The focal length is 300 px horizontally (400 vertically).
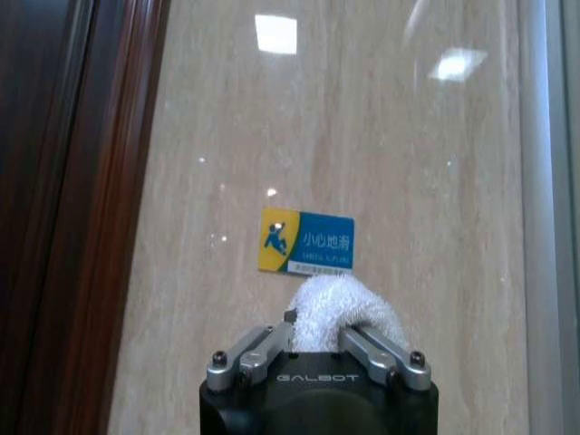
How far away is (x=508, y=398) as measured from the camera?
1.111 feet

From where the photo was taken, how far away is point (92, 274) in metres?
0.34

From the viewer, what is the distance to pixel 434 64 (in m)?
0.40

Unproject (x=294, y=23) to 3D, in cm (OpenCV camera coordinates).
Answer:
(0.2, -20.7, 40.7)

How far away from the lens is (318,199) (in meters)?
0.37

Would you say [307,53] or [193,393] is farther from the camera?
[307,53]

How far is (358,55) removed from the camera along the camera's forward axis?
40.0cm

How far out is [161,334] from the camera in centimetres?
34.7

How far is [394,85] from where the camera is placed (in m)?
0.39

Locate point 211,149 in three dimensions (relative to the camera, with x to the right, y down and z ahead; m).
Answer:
(-0.104, -0.071, 0.380)

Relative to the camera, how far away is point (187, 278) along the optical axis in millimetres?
357

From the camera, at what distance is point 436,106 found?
0.39 m

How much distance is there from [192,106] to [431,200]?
1.058 ft

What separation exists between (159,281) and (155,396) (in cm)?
9.8

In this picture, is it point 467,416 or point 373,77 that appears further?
point 373,77

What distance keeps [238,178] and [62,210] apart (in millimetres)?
298

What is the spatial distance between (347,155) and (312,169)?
0.05 m

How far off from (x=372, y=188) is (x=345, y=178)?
3.6 cm

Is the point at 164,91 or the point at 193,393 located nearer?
the point at 193,393

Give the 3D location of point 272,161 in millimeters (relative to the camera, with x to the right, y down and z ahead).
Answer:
(-26, -58, 378)

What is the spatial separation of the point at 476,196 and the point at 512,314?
0.374 feet
